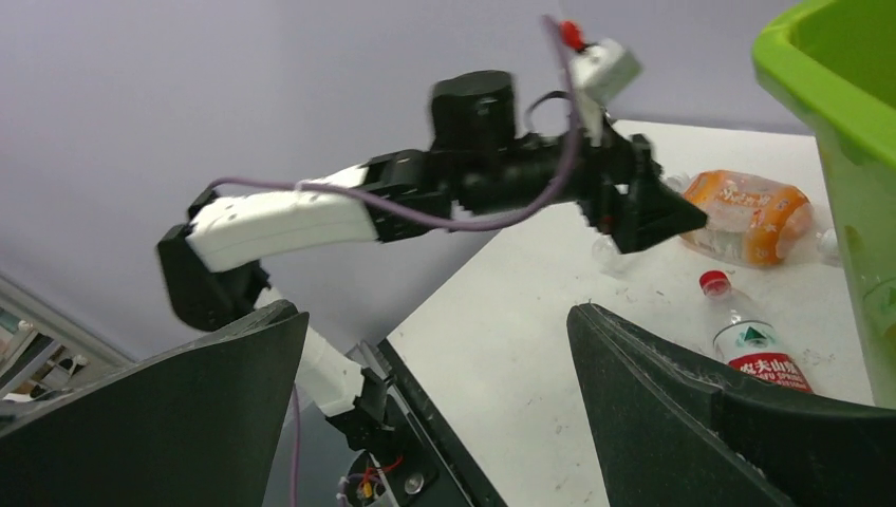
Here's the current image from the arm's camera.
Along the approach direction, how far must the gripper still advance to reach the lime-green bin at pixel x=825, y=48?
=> 18.5 cm
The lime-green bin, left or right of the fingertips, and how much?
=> Right: 23.1 cm
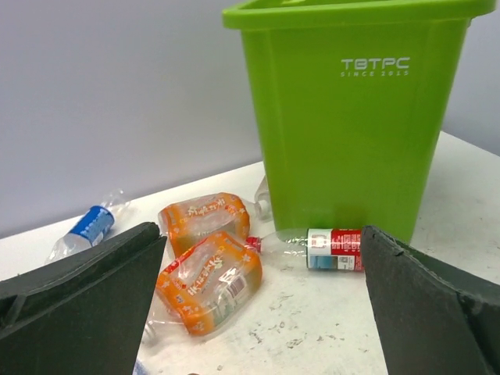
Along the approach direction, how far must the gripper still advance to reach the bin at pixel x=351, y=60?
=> 28.2 cm
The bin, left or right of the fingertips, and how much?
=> Right: 9.5 cm
